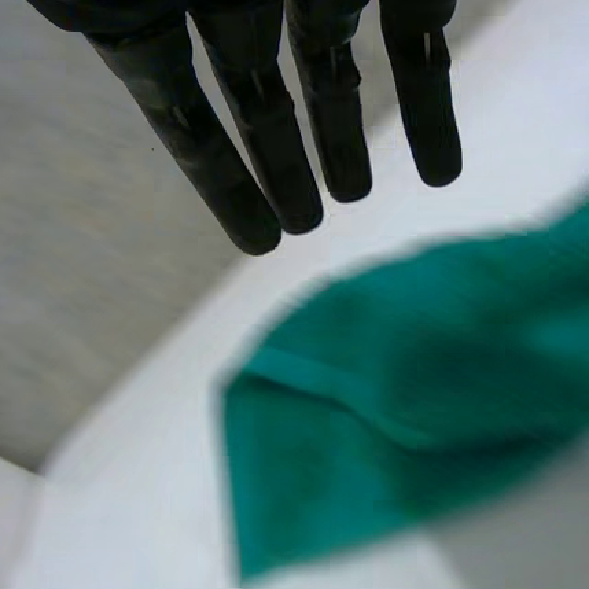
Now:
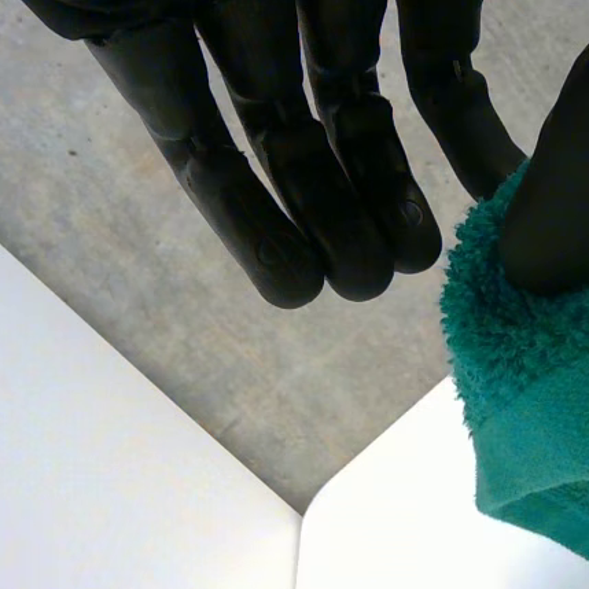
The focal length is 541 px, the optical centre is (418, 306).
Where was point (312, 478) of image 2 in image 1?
[45, 434]
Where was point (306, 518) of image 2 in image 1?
[40, 477]
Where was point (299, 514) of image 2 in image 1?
[31, 471]
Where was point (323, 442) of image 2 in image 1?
[56, 394]
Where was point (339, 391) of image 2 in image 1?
[67, 337]
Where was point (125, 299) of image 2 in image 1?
out of view
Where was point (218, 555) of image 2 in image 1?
out of view
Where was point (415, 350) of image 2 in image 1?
[154, 284]
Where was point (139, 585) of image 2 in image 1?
out of view
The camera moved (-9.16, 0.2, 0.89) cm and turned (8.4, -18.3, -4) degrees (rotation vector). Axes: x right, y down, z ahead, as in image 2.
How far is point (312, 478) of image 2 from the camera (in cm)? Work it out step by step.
Match in image 1: (45, 434)
Lens distortion: small
Corrected for the turn = (45, 434) rotated by (-8.4, 18.3, 4) degrees = (242, 477)
Parallax in x = 242 - 312 = -70 px
Pixels from centre = 242 - 418 = -176 px
Depth = (focal length * move right - pixels from centre * move ahead) / parallax = (541 * (-9.16) - (-176) * 0.89) / (-70) = (-4955.56 - (-156.64)) / (-70) = -4798.92 / (-70) = 68.6 cm
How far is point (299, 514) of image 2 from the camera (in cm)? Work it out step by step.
Match in image 1: (31, 471)
Lens distortion: small
Corrected for the turn = (31, 471) rotated by (-8.4, 18.3, 4) degrees = (227, 509)
Parallax in x = 227 - 299 = -72 px
Pixels from centre = 227 - 418 = -191 px
Depth = (focal length * move right - pixels from centre * move ahead) / parallax = (541 * (-9.16) - (-191) * 0.89) / (-72) = (-4955.56 - (-169.99)) / (-72) = -4785.57 / (-72) = 66.5 cm
